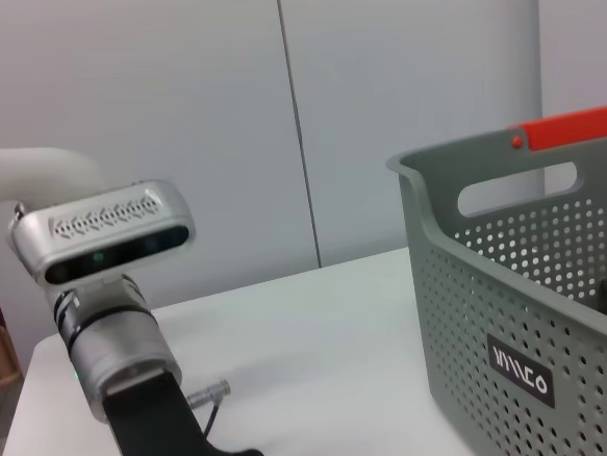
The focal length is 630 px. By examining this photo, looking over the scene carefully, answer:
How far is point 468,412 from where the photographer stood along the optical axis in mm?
423

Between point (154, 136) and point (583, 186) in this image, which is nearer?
point (583, 186)

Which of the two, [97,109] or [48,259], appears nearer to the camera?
[48,259]

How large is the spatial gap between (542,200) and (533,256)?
0.048 metres

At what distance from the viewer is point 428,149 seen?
0.479 m

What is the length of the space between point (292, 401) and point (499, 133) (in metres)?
0.281

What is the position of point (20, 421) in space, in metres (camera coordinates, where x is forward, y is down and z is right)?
(0.582, 0.177, -0.259)

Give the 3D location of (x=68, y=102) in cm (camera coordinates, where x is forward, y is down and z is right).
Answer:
(73.5, -14.5, -27.1)

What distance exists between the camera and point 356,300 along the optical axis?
712mm

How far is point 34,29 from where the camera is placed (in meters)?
0.705

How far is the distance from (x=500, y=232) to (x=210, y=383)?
295 mm

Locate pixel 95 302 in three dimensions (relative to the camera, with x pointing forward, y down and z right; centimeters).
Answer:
(44.1, 5.2, -14.4)

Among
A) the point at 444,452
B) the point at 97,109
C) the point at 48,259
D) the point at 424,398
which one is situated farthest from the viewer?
the point at 97,109

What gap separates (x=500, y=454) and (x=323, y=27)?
550mm

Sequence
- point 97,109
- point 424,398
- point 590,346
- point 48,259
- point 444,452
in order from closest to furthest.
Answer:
1. point 590,346
2. point 48,259
3. point 444,452
4. point 424,398
5. point 97,109

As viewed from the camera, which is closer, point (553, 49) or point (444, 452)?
point (444, 452)

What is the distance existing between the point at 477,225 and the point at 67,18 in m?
0.503

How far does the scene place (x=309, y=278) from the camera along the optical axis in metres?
0.796

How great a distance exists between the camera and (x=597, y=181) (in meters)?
0.532

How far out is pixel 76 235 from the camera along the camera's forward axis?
376mm

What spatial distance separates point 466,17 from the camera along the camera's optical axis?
80.5 centimetres

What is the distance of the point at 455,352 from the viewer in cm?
41.8

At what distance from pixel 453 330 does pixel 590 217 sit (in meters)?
0.207
